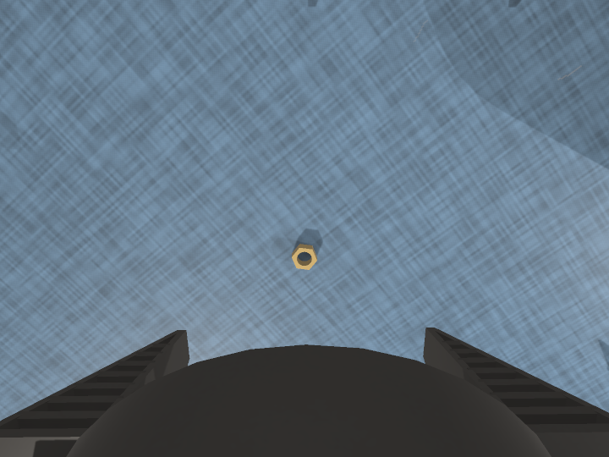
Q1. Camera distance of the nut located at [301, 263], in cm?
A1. 18.1 cm

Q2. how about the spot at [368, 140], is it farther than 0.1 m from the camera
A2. Yes

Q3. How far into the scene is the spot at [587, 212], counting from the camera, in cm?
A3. 17.6 cm

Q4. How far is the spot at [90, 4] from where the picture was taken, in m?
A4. 0.153 m

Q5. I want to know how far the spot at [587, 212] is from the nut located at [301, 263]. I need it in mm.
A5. 124 mm

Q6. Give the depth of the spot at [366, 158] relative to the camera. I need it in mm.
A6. 169 mm

